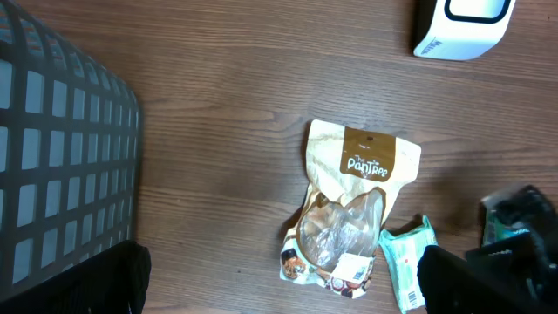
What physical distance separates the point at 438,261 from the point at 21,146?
8.88 inches

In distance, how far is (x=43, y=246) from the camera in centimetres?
19.9

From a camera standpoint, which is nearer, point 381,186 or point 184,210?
point 381,186

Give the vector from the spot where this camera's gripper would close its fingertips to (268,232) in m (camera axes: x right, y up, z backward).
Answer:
(-0.014, -0.071, -0.302)

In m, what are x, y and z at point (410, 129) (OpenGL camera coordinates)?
(0.182, 0.039, -0.395)

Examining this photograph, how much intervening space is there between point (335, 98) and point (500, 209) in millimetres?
227

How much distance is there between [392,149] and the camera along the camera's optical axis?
0.358 meters

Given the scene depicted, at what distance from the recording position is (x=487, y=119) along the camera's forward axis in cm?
39.6

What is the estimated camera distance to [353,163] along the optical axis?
34.8cm

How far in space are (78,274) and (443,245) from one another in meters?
0.446

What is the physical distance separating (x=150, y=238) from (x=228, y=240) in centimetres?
11.0

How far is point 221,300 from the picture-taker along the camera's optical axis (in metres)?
0.399

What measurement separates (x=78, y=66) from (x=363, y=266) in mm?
375

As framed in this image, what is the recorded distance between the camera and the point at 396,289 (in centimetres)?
39.1

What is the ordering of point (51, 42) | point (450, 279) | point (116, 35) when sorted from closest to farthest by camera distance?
point (450, 279), point (51, 42), point (116, 35)

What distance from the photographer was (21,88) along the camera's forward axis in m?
0.166

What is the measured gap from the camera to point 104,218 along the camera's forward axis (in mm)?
283

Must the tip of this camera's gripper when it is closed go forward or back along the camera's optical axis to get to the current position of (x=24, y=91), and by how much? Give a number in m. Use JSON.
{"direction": "forward", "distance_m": 0.074}

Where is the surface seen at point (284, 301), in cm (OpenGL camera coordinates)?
(0.7, -20.4, -40.0)

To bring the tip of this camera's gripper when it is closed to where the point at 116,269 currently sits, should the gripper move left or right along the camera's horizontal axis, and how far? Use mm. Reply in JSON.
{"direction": "left", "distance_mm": 46}

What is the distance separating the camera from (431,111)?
395 mm

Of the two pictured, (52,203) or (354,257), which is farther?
(354,257)

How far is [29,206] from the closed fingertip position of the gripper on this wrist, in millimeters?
183

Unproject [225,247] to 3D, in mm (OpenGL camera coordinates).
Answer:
(-76, -126, -397)

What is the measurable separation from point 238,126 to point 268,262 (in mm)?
195

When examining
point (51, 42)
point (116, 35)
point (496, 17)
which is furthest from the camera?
point (116, 35)

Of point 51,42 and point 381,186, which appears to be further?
point 381,186
